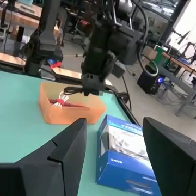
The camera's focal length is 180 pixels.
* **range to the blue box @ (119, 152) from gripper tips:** 30 centimeters
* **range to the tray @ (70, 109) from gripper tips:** 37 centimeters
